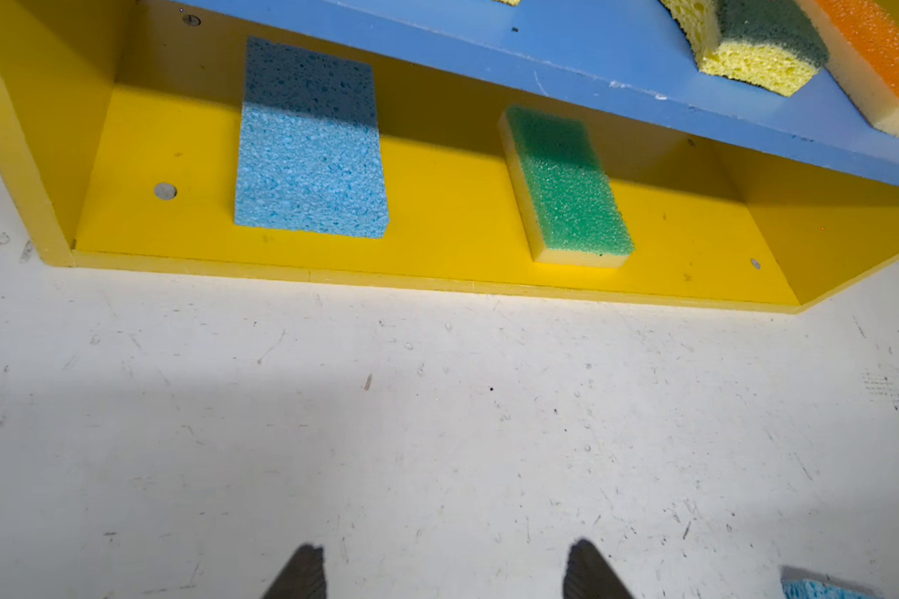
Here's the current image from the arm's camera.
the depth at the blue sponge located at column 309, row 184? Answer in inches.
Roughly 9.8 inches.
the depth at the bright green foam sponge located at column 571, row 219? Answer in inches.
Roughly 12.0 inches.
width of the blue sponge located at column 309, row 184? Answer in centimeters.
I'd say 7.4 centimeters.
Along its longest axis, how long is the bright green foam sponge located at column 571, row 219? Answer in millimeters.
Looks like 111 millimeters.
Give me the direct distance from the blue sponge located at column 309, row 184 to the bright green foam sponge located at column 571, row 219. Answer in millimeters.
Best guess: 160 millimeters.
